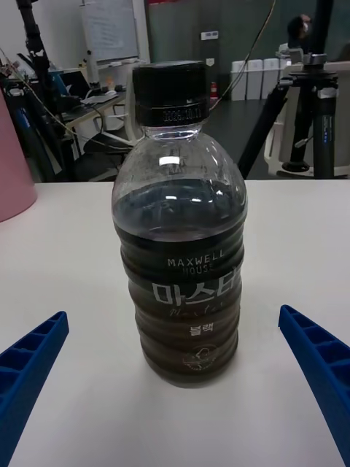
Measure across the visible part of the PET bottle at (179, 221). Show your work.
True size ~ 6.1 cm
Endpoints: (113, 221), (243, 221)
Size in the image = 243 - 113 = 130 px
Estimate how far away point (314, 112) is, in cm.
59.1
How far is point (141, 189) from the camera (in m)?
0.122
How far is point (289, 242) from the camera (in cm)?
31.3
